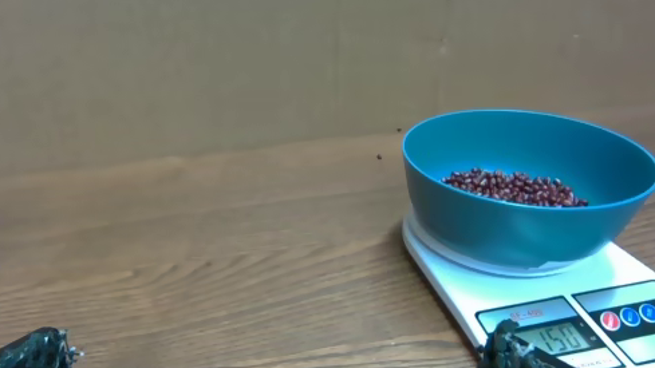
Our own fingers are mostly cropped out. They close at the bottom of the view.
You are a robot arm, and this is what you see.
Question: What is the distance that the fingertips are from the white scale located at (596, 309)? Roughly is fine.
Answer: 0.29 m

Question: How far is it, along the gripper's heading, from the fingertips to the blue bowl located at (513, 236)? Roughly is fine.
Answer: 0.16 m

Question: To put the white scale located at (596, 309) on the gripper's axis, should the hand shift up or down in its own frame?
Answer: down

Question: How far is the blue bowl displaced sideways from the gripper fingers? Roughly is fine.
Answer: 0.15 m right

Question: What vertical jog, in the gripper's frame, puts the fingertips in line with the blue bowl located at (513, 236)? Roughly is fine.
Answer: 0.07 m down

